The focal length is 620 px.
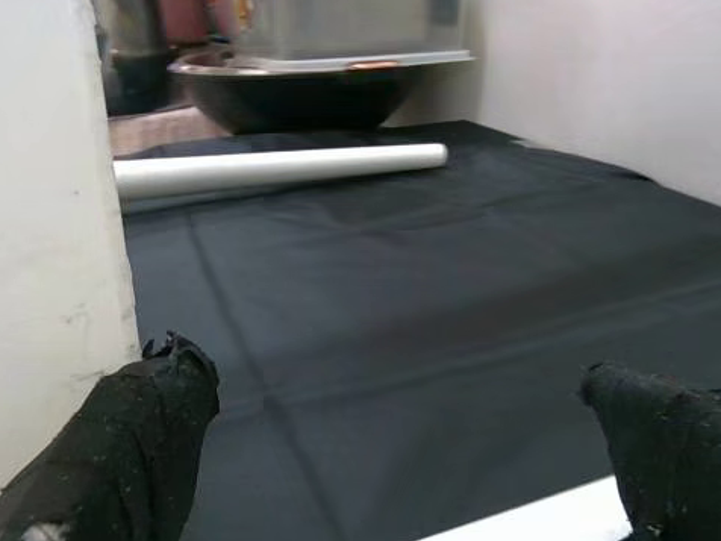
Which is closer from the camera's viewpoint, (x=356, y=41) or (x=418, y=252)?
(x=418, y=252)

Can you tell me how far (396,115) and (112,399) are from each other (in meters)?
0.974

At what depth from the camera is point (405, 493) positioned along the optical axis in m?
0.233

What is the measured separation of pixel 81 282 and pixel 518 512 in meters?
0.155

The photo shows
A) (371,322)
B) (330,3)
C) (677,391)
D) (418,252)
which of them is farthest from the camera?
(330,3)

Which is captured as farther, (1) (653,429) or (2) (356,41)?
(2) (356,41)

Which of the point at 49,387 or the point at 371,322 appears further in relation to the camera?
the point at 371,322

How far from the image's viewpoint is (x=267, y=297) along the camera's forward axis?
1.314ft

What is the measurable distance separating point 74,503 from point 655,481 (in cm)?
7.2

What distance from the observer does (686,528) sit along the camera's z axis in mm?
74

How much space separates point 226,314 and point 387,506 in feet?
0.613

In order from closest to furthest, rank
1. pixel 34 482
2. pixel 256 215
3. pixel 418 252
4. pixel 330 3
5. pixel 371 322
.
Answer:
pixel 34 482 → pixel 371 322 → pixel 418 252 → pixel 256 215 → pixel 330 3

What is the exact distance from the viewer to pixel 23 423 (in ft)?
0.293

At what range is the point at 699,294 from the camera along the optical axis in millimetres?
402

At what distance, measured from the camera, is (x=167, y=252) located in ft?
1.566

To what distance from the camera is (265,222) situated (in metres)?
0.542

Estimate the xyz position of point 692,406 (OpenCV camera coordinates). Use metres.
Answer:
(0.043, 0.018, 0.078)

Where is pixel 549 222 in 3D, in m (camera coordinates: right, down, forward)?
(0.162, -0.041, 0.535)

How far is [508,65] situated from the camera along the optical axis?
2.735 feet

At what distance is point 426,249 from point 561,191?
0.212 metres

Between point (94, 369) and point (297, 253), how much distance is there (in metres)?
0.381

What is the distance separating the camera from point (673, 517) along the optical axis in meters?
0.077

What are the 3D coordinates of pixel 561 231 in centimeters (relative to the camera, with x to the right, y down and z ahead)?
(16.7, -3.2, 51.5)
